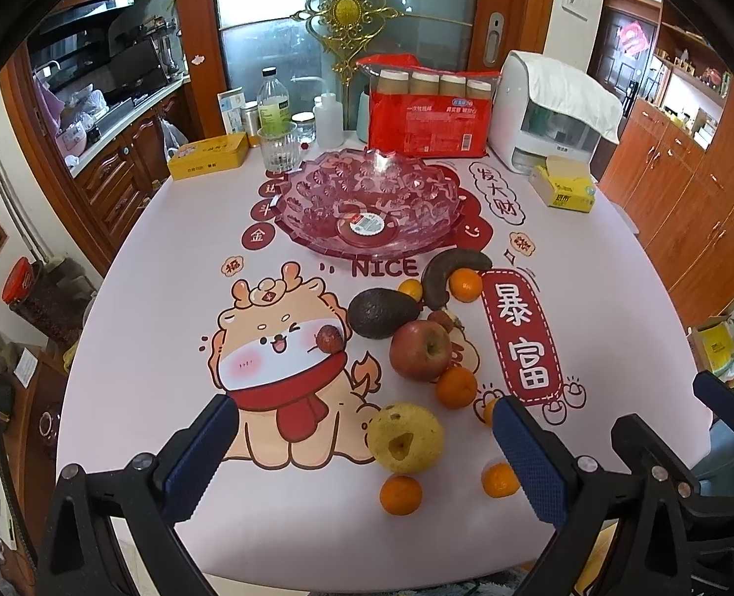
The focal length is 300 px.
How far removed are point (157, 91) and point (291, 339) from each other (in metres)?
2.120

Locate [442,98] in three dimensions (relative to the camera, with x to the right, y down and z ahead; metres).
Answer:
(0.150, -0.400, 0.496)

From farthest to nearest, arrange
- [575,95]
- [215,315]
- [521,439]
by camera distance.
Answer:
1. [575,95]
2. [215,315]
3. [521,439]

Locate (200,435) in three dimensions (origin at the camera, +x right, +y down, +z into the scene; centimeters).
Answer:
(-5.2, 4.2, 7.7)

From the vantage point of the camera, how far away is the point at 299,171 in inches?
17.72

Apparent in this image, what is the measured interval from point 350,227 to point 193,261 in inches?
10.07

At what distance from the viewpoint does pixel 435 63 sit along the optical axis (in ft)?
1.874

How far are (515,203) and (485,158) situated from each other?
7.17 inches

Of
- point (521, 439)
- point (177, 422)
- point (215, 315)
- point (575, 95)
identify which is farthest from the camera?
point (575, 95)

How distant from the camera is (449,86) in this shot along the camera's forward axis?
491 mm

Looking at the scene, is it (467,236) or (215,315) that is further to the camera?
(467,236)

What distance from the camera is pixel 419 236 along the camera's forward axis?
424 millimetres

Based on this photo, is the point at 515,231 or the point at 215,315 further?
the point at 515,231

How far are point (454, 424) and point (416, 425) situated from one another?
0.263 feet

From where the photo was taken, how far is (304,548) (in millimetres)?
216

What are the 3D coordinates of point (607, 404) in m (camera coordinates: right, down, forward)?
(0.336, 0.142, 0.303)

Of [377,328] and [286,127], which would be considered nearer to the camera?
[377,328]

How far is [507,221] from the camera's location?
19.70 inches

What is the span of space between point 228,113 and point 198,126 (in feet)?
5.453

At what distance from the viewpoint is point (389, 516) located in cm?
24.0

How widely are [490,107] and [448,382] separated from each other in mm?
597

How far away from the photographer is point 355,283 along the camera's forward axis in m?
0.403

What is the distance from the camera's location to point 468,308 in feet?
1.264
